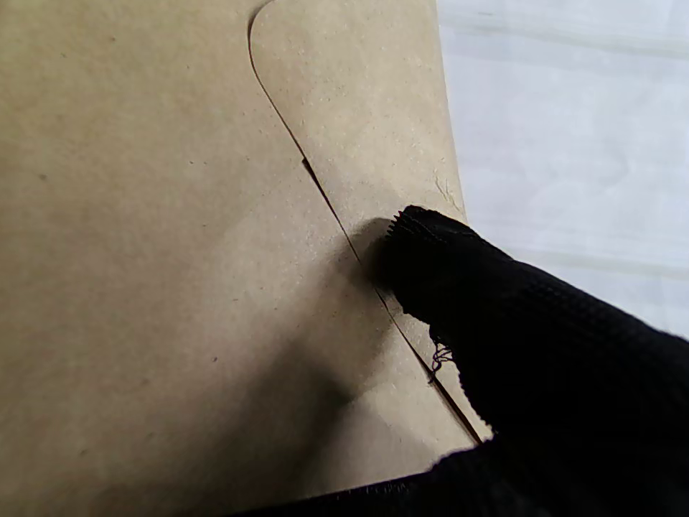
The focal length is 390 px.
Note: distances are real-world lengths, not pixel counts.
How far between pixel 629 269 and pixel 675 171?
6.97 inches

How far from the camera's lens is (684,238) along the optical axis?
22.55 inches

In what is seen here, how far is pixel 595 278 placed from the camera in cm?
54.9

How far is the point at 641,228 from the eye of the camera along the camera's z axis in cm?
56.8

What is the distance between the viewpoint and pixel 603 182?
22.63 inches

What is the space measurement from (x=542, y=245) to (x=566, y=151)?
14.9 cm

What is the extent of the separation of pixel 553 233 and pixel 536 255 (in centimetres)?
4.2

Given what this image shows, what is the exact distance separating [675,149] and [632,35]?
20.1 cm

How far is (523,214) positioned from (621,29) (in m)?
0.373

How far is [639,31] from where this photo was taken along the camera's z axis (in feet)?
2.093

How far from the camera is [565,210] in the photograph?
1.841 ft

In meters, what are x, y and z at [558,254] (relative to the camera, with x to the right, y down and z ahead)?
(0.296, -0.005, 0.550)

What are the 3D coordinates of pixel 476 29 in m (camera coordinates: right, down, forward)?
(0.203, -0.351, 0.605)

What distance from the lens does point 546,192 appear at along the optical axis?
0.564 metres

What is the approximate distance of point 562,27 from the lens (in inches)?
24.54

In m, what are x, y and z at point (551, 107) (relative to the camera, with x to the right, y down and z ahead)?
(0.308, -0.225, 0.590)

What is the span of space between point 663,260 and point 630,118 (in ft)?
0.717

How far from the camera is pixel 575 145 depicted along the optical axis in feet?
1.908
